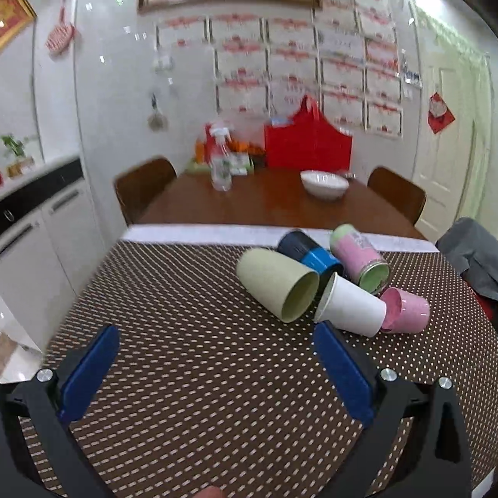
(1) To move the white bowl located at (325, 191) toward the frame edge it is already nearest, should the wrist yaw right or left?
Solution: left
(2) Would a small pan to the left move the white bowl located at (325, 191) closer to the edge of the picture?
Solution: yes
